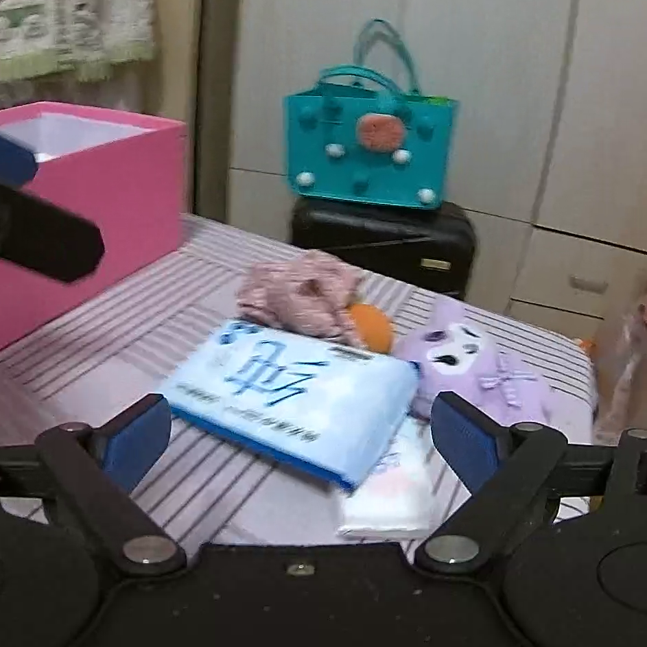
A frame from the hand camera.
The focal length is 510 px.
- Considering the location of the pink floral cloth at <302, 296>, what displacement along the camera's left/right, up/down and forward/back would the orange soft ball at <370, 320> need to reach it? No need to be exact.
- left: 4 cm, up: 1 cm, back: 2 cm
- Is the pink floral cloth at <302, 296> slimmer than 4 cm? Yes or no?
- no
